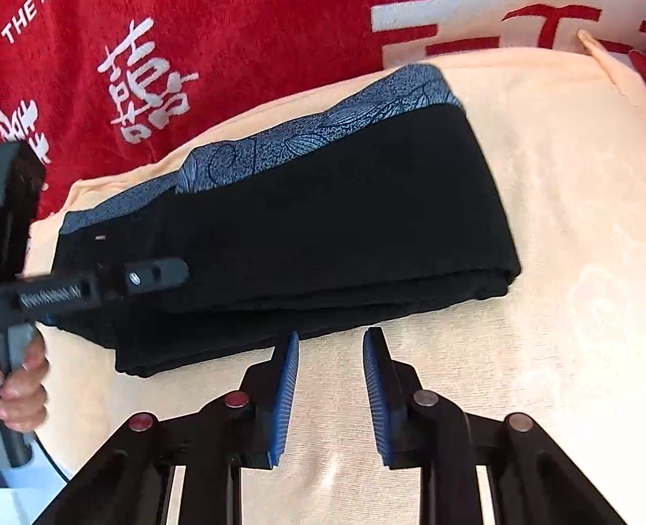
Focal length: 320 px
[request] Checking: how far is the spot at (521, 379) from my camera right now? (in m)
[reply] It's 0.133 metres away.
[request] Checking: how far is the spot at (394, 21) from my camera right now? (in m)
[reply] It's 0.215 metres away.
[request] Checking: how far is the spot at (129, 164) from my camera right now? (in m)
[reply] It's 0.412 metres away.
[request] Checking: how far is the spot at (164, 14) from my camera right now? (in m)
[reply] It's 0.209 metres away.
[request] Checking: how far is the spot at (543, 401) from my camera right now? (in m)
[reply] It's 0.123 metres away.
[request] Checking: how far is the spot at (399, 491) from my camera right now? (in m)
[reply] It's 0.132 metres away.
